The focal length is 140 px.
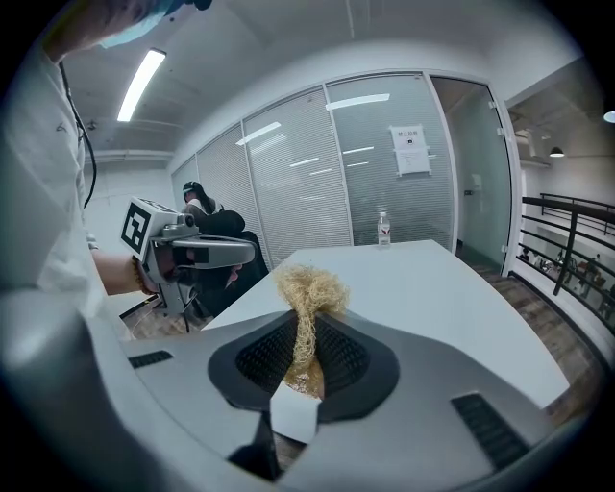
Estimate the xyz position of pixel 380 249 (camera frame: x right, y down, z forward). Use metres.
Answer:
(0.414, 0.040, 0.806)

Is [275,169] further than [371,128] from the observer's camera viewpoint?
Yes

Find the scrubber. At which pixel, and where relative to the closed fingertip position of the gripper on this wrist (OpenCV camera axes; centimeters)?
(310, 288), offset (0.8, -2.0, -0.6)

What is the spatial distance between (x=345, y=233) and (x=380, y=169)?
69.7cm

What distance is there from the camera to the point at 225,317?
436mm

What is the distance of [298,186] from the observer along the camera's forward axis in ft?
4.777

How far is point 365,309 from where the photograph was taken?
38.8 centimetres

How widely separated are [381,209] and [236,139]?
1.887m

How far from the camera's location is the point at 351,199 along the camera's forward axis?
52.40 inches

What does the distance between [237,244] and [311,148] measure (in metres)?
1.479

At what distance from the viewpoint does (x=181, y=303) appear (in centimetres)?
14.6

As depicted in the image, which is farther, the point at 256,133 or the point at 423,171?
the point at 256,133

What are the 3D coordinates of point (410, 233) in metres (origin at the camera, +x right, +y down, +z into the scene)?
(0.970, -0.092, 1.230)

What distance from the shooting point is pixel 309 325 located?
96mm

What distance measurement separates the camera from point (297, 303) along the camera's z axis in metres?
0.098

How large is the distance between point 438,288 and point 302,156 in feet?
4.910

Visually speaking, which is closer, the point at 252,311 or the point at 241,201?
the point at 252,311

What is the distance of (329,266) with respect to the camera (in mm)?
723
